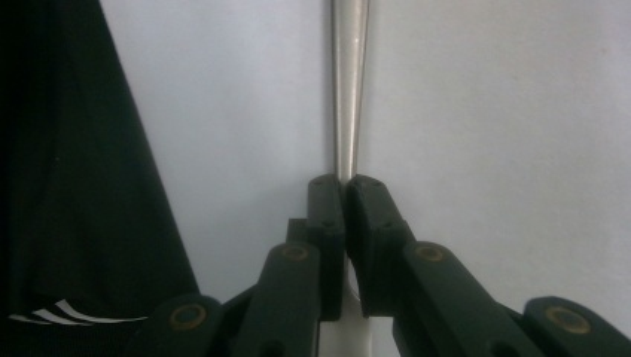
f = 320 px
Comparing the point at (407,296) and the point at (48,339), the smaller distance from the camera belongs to the point at (407,296).
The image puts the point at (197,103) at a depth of 4.2 inches.
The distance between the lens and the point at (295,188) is 4.4 inches.
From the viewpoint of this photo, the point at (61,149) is 4.3 inches away.
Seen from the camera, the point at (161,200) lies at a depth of 4.4 inches.
